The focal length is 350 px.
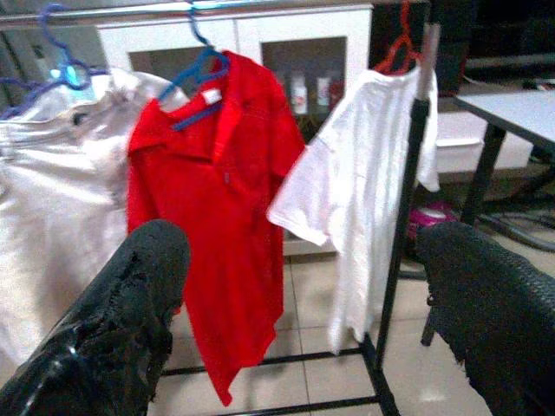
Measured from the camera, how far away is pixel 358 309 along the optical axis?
0.823 meters

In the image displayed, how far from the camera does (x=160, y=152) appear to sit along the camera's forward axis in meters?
0.472

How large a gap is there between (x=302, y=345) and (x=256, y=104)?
770 mm

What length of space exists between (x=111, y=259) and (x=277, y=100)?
59.4cm

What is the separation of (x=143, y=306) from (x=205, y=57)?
0.509 metres

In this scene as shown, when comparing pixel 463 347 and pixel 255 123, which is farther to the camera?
pixel 255 123

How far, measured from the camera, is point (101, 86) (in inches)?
20.67

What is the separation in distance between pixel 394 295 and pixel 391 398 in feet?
0.956

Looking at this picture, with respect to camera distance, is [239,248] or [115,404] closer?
[115,404]

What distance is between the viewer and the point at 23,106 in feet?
1.569

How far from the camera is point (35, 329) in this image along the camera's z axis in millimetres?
485

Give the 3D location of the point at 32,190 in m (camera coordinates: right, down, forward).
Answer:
(-0.329, -0.018, 0.478)

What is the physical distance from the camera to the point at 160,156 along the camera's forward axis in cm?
47.3

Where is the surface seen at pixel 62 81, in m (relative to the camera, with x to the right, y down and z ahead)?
(-0.292, -0.167, 0.482)

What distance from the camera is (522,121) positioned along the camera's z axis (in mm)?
602

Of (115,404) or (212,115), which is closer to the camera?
(115,404)

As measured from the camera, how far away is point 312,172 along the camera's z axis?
606 mm
